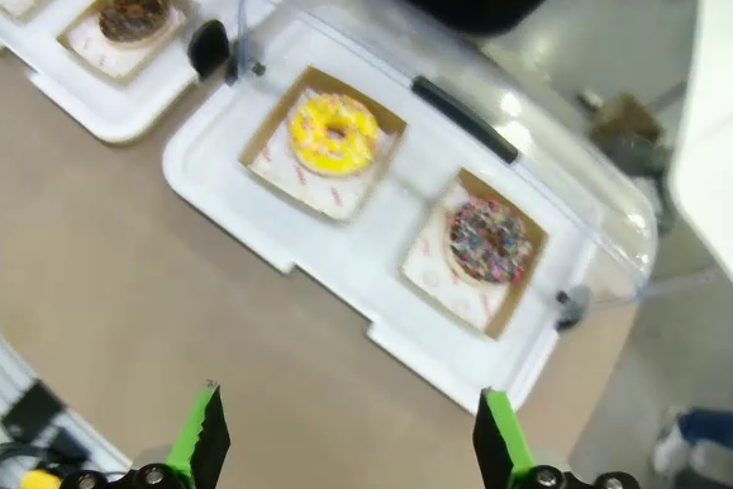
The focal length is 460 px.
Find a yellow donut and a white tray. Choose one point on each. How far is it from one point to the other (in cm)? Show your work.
Yellow donut: at (332, 128), depth ≈ 47.8 cm
White tray: at (355, 257), depth ≈ 47.6 cm
Offset across the image ≈ 14.2 cm
Depth offset = 47.8 − 47.6 = 0.2 cm
Distance = √(offset across the image² + depth offset²) = √(14.2² + 0.2²) = 14.2 cm
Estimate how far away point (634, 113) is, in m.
1.47
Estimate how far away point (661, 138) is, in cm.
148.8
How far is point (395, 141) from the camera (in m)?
0.49
